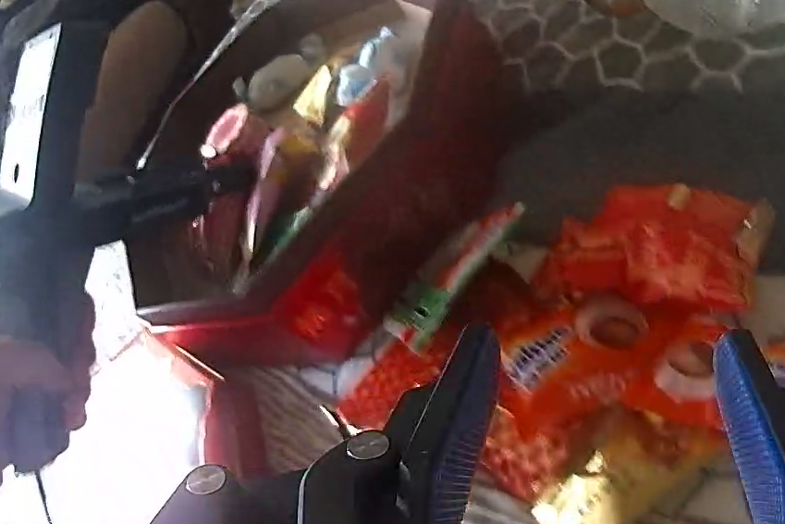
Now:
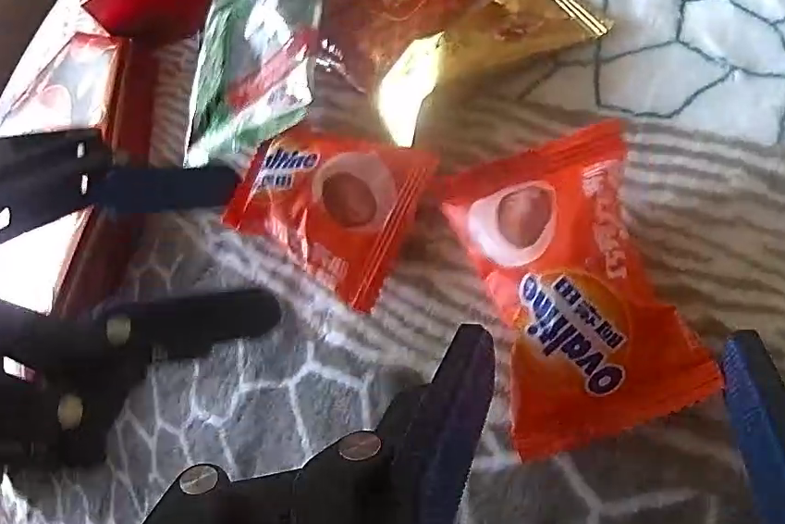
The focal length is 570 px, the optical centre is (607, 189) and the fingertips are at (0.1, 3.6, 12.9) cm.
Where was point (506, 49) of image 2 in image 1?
[668, 478]
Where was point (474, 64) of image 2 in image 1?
[644, 502]
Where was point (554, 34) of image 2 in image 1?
[702, 447]
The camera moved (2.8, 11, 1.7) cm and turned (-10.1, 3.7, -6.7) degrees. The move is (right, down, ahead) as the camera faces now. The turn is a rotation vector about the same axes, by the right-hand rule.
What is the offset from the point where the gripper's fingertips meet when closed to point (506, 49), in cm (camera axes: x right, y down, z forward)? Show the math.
Match in image 1: (668, 478)
Lens distortion: too large to triangulate
Depth ≈ 16.7 cm
Right of the camera ≈ -3.1 cm
Down from the camera ≈ -4.2 cm
Offset = (right, down, depth) - fingertips = (-3.1, -4.2, 16.7) - (0.1, 3.6, 12.9) = (-3.2, -7.8, 3.8) cm
Would closing now pinch that exact spot? no
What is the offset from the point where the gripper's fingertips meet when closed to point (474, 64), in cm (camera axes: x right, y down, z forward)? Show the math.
Match in image 1: (644, 502)
Lens distortion: too large to triangulate
Depth ≈ 16.3 cm
Right of the camera ≈ -4.0 cm
Down from the camera ≈ -3.7 cm
Offset = (right, down, depth) - fingertips = (-4.0, -3.7, 16.3) - (0.1, 3.6, 12.9) = (-4.1, -7.3, 3.4) cm
Would closing now pinch that exact spot? no
